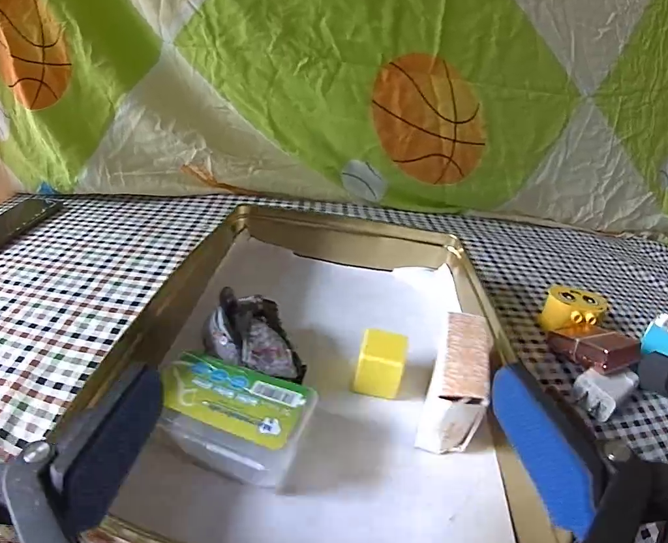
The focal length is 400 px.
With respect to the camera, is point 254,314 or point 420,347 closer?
point 254,314

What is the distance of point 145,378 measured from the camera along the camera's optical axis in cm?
9.4

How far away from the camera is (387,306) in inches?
12.28

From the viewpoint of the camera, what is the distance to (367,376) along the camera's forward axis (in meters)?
0.218

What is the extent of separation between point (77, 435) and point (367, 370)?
0.165 metres

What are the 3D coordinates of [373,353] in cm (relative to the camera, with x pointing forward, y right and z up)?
(21.5, 2.2, -4.5)

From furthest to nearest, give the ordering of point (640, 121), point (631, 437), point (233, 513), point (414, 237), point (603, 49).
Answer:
point (640, 121)
point (603, 49)
point (414, 237)
point (631, 437)
point (233, 513)

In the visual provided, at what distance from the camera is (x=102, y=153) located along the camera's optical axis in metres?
0.423

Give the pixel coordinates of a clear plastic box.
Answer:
(234, 419)

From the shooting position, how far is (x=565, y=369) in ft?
0.869

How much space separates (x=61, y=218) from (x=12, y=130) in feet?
0.521

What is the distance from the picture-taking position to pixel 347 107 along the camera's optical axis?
43.1 cm

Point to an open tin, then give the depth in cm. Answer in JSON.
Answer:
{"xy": [234, 224], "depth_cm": 33.4}

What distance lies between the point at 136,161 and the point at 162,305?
1.025 feet

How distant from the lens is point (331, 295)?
31.5cm

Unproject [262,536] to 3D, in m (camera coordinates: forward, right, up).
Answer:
(0.138, -0.029, -0.111)

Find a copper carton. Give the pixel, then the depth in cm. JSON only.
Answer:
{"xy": [458, 379], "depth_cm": 18.1}

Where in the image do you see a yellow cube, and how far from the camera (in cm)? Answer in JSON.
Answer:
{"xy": [380, 361], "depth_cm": 21.2}

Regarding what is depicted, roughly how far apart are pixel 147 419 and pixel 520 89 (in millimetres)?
524

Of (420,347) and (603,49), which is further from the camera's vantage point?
(603,49)

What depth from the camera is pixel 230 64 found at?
0.398 m
